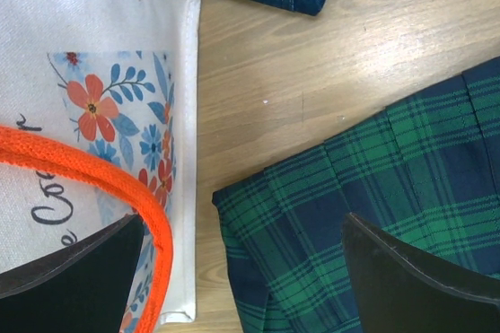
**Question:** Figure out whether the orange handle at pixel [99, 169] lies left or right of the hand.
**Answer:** left

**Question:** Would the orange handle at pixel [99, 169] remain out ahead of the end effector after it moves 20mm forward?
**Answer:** yes

